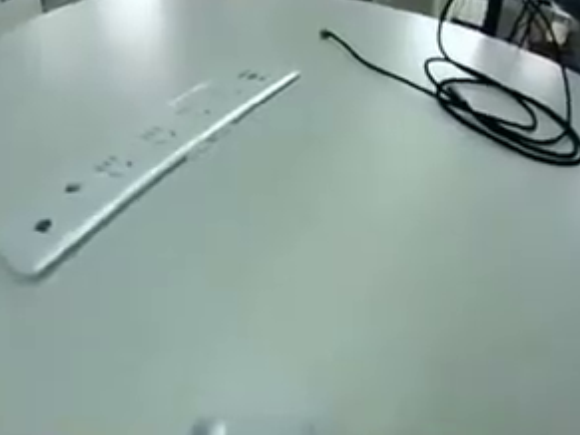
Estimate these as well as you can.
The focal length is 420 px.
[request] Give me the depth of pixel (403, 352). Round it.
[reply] 17 centimeters
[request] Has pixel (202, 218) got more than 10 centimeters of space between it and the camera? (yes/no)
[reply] yes
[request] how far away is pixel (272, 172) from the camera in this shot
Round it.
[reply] 26 centimeters
